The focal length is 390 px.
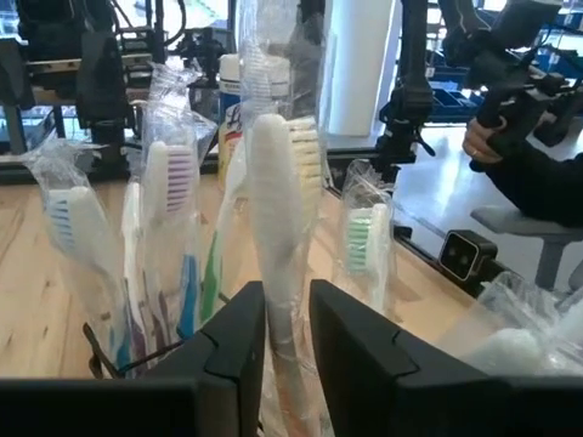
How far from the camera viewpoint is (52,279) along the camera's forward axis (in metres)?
0.384

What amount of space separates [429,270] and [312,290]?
0.404 meters

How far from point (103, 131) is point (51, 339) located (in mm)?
422

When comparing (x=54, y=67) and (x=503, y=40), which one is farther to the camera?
(x=503, y=40)

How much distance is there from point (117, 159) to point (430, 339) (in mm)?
559

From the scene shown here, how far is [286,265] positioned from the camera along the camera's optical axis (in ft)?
0.318

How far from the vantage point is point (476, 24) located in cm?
66.0

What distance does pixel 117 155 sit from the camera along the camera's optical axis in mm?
655

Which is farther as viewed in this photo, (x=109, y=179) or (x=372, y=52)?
(x=372, y=52)

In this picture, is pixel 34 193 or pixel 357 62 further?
pixel 357 62

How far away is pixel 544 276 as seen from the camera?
90.3 cm

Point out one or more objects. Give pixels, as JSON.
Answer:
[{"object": "wrapped white toothbrush", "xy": [283, 208]}]

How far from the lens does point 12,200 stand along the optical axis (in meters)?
0.553

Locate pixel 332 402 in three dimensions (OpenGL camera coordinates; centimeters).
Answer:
(0.9, -4.1, -8.7)

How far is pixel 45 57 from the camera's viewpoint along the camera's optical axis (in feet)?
1.151

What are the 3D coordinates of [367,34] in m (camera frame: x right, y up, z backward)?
(0.841, 2.069, -4.514)

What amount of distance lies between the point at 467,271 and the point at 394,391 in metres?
0.413

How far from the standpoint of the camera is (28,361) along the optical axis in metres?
0.285
